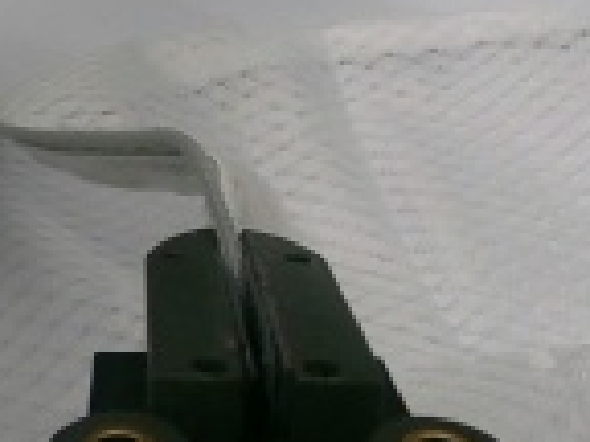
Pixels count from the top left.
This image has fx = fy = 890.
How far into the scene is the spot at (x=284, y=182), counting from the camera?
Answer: 23.1 centimeters
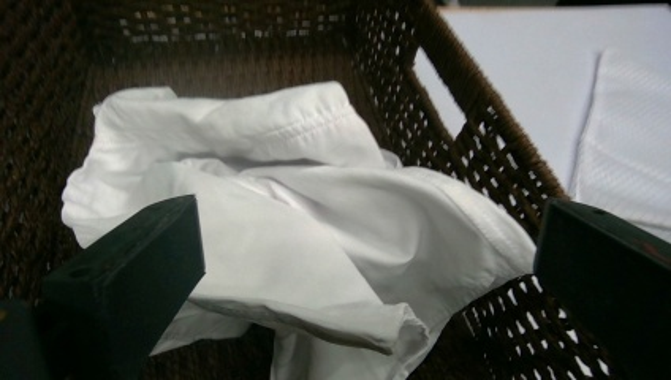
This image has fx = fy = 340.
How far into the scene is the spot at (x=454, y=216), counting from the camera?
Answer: 17.1 centimeters
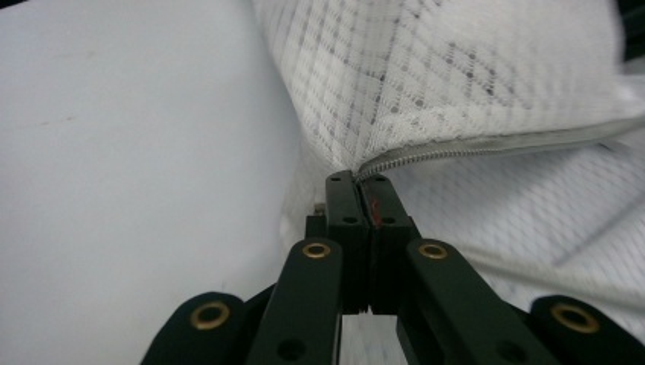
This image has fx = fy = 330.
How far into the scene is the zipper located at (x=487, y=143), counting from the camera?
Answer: 14.6 centimeters
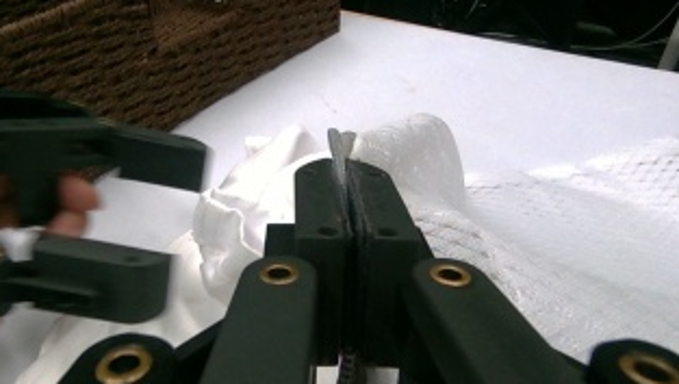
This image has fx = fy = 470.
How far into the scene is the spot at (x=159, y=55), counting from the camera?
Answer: 34.0 centimeters
